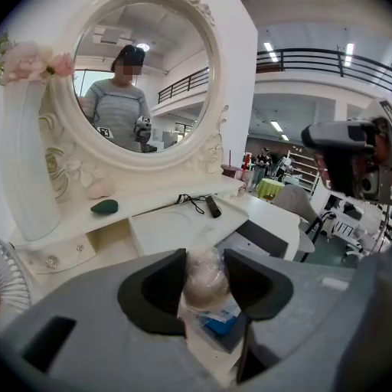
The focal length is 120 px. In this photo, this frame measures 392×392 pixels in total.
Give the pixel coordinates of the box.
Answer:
(222,322)

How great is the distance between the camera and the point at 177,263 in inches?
3.60

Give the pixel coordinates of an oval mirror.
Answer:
(140,77)

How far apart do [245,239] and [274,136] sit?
6.06 m

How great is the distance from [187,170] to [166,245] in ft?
1.02

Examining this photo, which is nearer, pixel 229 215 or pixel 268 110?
pixel 229 215

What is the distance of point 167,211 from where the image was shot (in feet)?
0.87

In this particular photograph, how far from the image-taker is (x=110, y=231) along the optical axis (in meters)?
0.28

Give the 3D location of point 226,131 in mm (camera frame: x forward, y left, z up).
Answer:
(501, -147, 311)

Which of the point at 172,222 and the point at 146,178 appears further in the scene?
the point at 146,178

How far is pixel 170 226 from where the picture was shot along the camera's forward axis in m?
0.23

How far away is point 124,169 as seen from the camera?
279mm

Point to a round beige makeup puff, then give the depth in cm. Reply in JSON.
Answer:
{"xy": [203, 285], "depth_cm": 9.1}

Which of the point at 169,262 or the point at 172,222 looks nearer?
the point at 169,262

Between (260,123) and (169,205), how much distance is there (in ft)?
17.92

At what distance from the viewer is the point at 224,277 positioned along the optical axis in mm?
94

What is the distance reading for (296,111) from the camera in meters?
2.28

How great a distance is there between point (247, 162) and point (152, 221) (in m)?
0.50

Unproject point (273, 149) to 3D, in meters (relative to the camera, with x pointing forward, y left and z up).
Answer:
(4.390, -3.491, 2.120)

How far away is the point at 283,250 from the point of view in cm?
21.0
